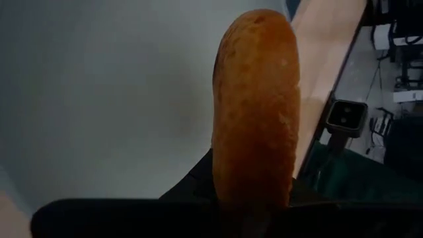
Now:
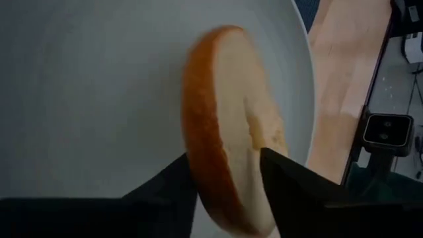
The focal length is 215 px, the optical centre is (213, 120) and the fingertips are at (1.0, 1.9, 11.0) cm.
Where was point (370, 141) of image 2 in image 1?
[332, 123]
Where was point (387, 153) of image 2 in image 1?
[344, 134]
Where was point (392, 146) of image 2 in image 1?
[348, 129]
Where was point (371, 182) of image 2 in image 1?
[328, 158]
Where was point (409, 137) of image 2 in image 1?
[363, 122]
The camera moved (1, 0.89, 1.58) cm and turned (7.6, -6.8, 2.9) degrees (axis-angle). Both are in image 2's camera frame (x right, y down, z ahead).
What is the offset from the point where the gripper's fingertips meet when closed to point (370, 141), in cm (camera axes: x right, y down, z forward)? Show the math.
Match in image 1: (332, 123)
Lens distortion: small
Corrected for the turn = (332, 123) rotated by (-7.6, 6.8, -2.9) degrees = (370, 146)
Shift in y = 146 - 141 = 5 px, too small to triangulate
Depth by eye ≈ 27.6 cm
Right of the camera ≈ 20.5 cm
Down from the camera ≈ 2.6 cm
From the fingertips = (right, down, depth) - fingertips = (20.5, 2.6, 27.6) - (1.0, 1.9, 11.0) = (19.5, 0.7, 16.6) cm
Would the fingertips close on that exact spot? no
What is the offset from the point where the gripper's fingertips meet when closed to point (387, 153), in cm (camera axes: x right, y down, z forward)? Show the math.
Match in image 1: (344, 134)
Lens distortion: small
Corrected for the turn = (344, 134) rotated by (-7.6, 6.8, -2.9) degrees = (386, 157)
Shift in y = 157 - 153 = 4 px, too small to triangulate
Depth by eye ≈ 26.4 cm
Right of the camera ≈ 21.8 cm
Down from the camera ≈ 4.1 cm
From the fingertips = (right, down, depth) - fingertips = (21.8, 4.1, 26.4) - (1.0, 1.9, 11.0) = (20.8, 2.2, 15.4) cm
Would the fingertips close on that exact spot? no
